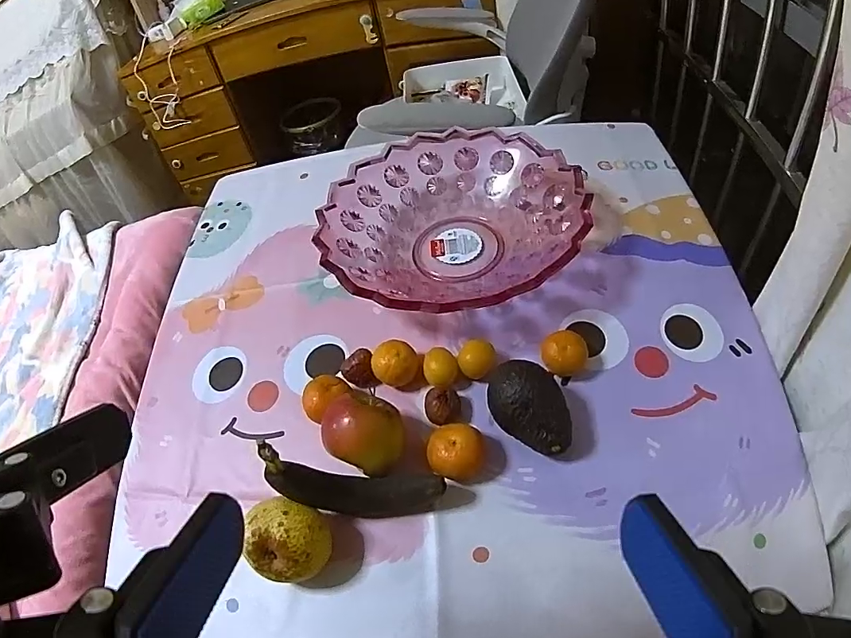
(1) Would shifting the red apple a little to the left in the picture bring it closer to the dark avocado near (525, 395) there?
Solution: no
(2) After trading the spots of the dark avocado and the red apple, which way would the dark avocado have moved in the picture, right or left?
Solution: left
